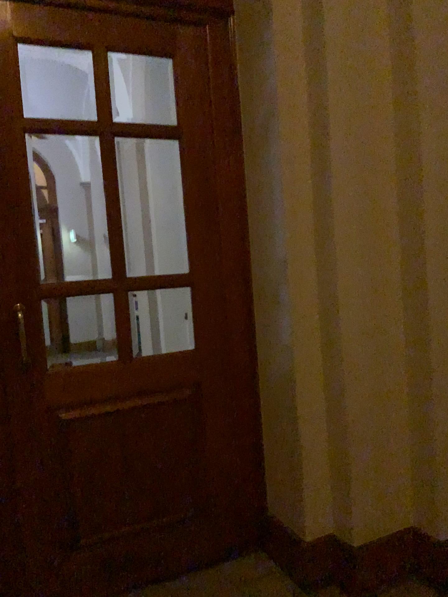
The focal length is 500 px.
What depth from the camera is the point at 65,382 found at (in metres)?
2.16

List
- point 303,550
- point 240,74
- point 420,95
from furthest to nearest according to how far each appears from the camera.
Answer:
point 240,74
point 303,550
point 420,95

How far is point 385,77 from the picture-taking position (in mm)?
2150

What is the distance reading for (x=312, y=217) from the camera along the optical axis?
2166 millimetres

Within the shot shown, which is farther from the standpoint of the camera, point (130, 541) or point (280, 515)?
point (280, 515)

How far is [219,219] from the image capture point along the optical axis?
2.41m

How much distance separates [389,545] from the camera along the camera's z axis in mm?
2186

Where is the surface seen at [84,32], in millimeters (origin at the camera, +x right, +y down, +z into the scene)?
(-602, -1124, 2150)

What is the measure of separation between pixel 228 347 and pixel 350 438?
702 millimetres

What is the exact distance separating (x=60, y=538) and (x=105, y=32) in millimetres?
2229

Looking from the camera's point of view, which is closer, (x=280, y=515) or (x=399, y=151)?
(x=399, y=151)

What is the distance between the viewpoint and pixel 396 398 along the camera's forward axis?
2.19 m

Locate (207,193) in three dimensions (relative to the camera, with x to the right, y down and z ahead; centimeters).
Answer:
(-7, -47, 239)

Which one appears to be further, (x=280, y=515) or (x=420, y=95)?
(x=280, y=515)

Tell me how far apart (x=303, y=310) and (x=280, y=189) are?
21.6 inches

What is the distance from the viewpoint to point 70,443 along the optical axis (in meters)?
2.17

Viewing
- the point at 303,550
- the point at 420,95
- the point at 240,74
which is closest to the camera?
the point at 420,95

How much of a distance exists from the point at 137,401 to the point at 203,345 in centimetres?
40

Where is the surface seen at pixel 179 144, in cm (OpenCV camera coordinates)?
(-21, -71, 238)

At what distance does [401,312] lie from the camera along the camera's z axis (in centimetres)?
218

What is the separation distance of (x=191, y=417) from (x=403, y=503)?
1.04 metres

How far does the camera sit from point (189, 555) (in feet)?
7.88

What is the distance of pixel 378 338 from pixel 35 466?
1.57 m
